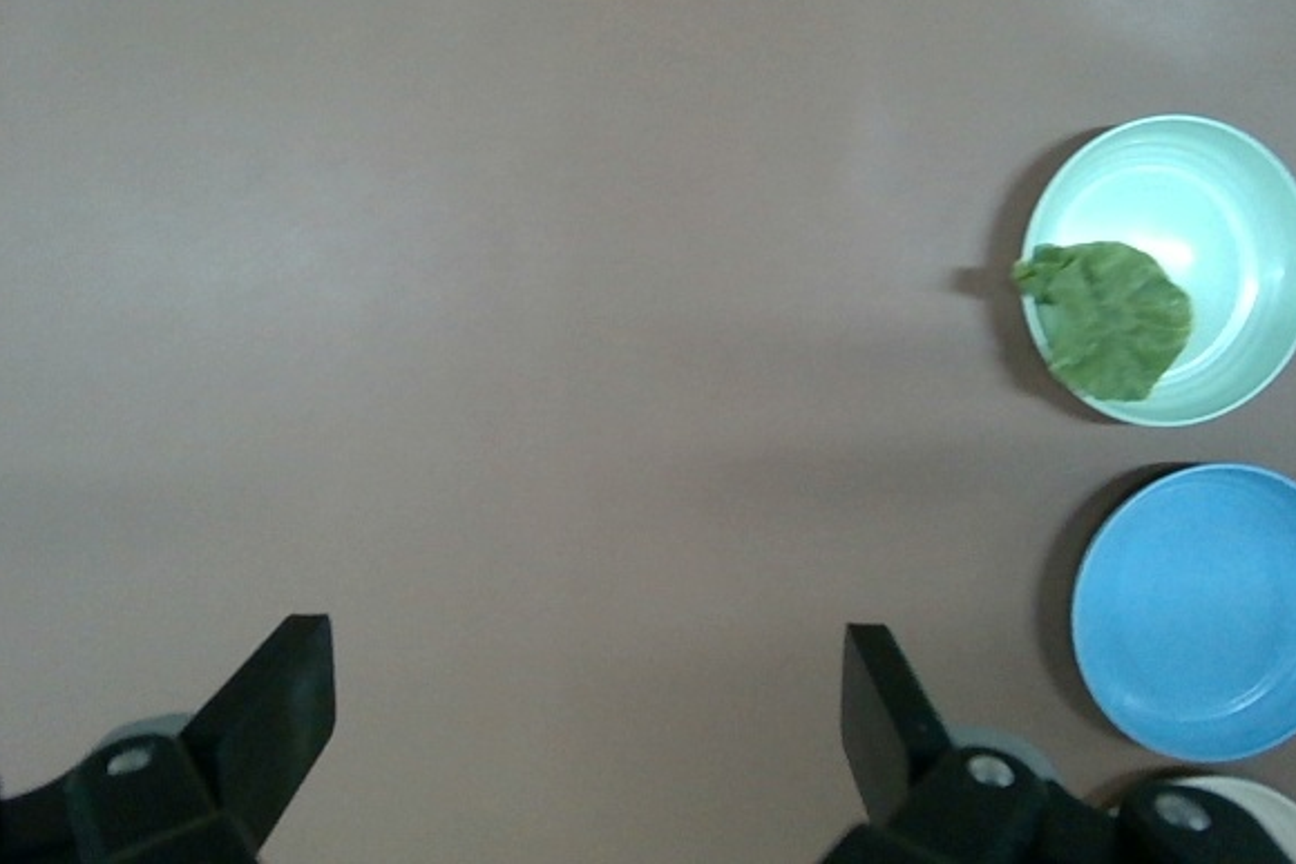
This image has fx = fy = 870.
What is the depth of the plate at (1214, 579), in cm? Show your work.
True size ≈ 19.6 cm
Edges: (1212, 465), (1212, 760)
Size in the image = 760 - 465 = 295 px
Distance from the camera = focal length * true size / size in the image = 870 * 19.6 / 295 = 57.8 cm
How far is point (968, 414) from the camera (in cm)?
56.7
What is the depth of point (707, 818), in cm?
56.4
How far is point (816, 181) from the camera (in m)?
0.55
